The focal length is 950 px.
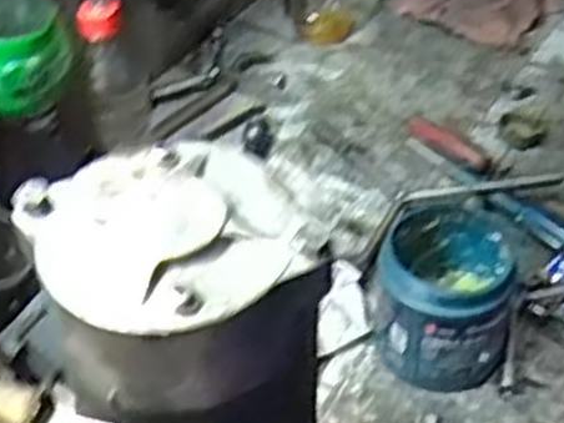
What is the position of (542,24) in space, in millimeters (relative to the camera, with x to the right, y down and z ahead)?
(278, -200, 1009)

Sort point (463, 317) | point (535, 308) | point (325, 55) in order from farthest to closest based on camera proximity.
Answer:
point (325, 55) > point (535, 308) > point (463, 317)

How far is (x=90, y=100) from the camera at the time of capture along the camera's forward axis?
28.77 inches

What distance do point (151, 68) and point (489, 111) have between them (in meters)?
0.33

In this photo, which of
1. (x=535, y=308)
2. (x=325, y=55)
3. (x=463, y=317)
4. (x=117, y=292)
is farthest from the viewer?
(x=325, y=55)

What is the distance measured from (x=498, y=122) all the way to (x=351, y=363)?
0.984 ft

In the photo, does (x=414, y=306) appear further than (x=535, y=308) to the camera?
No

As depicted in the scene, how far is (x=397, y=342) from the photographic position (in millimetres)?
656

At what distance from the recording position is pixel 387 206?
0.81m

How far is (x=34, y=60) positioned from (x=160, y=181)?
1.283 feet

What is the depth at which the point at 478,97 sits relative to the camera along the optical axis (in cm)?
93.1

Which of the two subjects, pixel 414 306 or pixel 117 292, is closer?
pixel 117 292

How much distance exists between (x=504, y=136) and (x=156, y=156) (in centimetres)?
60.9

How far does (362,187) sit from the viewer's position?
82.7cm

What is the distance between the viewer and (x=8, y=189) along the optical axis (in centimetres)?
73.8

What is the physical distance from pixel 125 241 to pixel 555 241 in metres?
0.55

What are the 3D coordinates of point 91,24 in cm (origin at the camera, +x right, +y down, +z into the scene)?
(-13.9, -13.7, 69.1)

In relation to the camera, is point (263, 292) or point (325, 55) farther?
point (325, 55)

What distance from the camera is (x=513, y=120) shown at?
34.25 inches

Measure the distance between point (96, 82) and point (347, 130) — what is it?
26.6 centimetres

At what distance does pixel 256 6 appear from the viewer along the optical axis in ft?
3.51

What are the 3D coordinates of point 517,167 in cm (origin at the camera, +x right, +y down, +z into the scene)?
(21.0, -3.9, 84.5)

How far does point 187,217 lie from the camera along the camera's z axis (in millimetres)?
284
